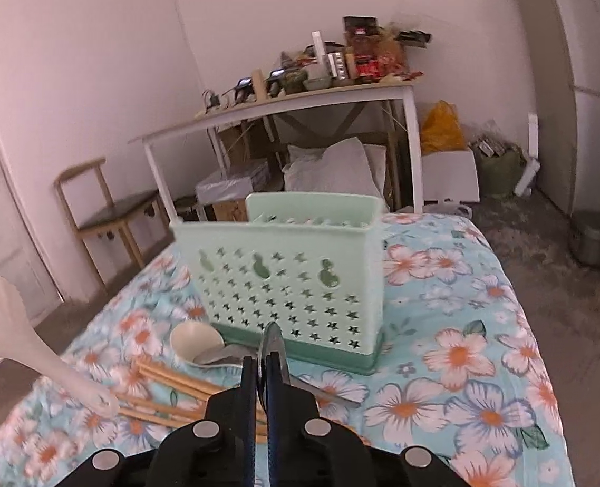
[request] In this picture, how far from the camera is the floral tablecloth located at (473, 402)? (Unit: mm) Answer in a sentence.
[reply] The distance from the camera to the floral tablecloth located at (473, 402) is 208 mm.
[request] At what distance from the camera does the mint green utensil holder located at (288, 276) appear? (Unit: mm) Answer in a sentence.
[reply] The distance from the camera to the mint green utensil holder located at (288, 276) is 254 mm.
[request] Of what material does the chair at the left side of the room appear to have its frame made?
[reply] Wood
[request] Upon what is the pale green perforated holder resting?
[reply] A floral-patterned cloth
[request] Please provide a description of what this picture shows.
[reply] A dark two-fingered gripper reaches over a flower-patterned surface bearing a pale green perforated holder and several utensils, with a cluttered table and a chair in the room behind.
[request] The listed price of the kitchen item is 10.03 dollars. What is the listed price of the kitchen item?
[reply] 10.03 dollars
